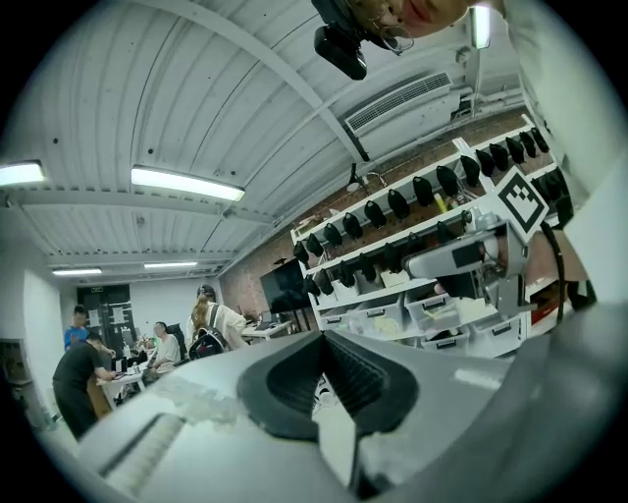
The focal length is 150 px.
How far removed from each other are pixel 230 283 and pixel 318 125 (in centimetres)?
449.8

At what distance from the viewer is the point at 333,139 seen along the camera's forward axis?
152.7 cm

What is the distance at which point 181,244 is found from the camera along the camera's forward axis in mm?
2537

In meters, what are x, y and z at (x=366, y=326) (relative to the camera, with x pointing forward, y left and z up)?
(1.287, -0.467, -0.671)

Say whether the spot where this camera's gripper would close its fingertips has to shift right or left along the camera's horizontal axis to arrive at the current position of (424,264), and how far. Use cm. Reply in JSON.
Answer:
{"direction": "right", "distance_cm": 10.5}

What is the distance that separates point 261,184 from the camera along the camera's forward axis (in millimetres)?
1960

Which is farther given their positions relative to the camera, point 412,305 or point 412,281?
point 412,281

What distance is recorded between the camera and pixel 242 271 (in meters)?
3.650

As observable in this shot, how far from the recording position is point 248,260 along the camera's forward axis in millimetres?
3482

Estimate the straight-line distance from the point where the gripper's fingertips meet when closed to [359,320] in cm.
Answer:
138.3

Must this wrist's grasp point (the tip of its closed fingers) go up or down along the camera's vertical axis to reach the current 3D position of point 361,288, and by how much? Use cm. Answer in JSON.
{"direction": "down", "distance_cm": 25.7}

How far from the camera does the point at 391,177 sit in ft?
5.484

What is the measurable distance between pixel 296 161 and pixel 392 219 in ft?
4.733

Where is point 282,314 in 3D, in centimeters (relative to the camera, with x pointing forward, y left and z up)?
(268.5, 67.3, -113.3)

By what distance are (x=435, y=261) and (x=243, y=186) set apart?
2.120 metres

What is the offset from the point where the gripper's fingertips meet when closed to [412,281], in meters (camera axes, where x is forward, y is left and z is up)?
(0.976, -0.777, -0.157)

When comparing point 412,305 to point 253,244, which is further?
point 253,244

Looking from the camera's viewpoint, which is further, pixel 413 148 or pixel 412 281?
pixel 413 148

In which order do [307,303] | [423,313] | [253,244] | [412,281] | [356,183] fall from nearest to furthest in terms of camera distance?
[423,313], [412,281], [356,183], [307,303], [253,244]

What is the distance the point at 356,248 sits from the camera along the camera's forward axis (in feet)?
6.470

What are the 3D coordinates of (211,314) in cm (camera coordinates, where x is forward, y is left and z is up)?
(104.2, 89.1, -49.7)

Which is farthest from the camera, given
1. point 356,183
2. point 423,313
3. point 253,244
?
point 253,244

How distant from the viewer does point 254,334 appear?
7.476 ft

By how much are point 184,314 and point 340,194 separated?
498.2cm

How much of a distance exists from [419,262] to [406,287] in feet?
3.867

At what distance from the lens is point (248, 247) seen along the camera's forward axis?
3317 millimetres

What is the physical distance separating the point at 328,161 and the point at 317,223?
0.981 metres
